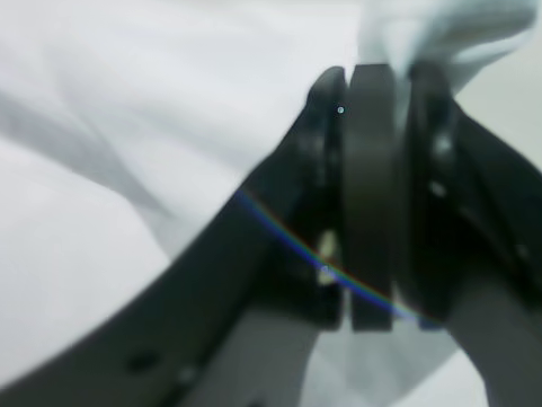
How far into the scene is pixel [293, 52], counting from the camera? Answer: By my estimate, pixel [293, 52] is 0.282 m from the camera.
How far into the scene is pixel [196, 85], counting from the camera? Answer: By my estimate, pixel [196, 85] is 0.285 m from the camera.
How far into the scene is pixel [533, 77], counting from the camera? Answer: By my estimate, pixel [533, 77] is 0.258 m from the camera.
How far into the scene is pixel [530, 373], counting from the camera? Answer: By my estimate, pixel [530, 373] is 0.068 m from the camera.
